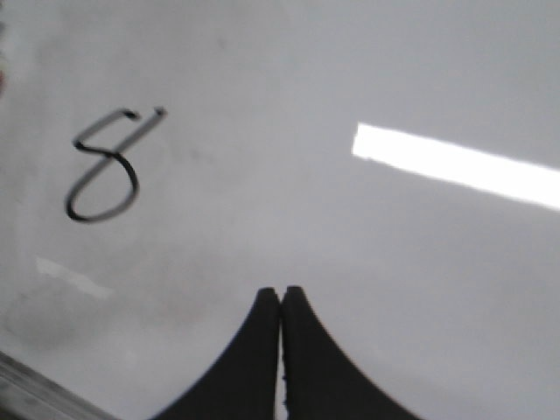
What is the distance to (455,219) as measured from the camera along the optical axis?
0.209 m

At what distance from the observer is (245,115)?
0.247 meters

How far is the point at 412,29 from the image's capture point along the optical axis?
25.1cm

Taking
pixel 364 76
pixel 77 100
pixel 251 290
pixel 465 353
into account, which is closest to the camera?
pixel 465 353

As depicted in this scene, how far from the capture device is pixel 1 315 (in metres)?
0.224

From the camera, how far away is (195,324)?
21.1 cm

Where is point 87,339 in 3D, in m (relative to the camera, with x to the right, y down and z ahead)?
(-0.097, 0.069, 0.215)

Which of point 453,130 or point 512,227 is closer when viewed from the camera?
point 512,227

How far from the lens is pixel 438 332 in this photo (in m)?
0.194

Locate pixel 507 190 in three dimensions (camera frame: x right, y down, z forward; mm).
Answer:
(109, -5, 209)

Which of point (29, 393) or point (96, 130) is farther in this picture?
point (96, 130)

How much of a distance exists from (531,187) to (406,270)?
7.3 centimetres

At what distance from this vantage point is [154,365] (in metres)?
0.207

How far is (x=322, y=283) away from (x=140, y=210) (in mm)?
108

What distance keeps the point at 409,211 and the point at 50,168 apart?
0.204 m

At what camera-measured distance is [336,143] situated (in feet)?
0.762

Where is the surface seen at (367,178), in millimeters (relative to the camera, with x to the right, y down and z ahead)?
(44, -12, 223)

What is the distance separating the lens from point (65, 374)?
8.28 inches

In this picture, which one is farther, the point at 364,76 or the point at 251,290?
the point at 364,76

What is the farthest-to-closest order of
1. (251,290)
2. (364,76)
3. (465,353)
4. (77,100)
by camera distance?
(77,100), (364,76), (251,290), (465,353)

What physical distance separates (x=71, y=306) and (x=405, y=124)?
0.199 meters

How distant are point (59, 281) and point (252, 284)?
0.103 meters

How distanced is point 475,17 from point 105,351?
268mm
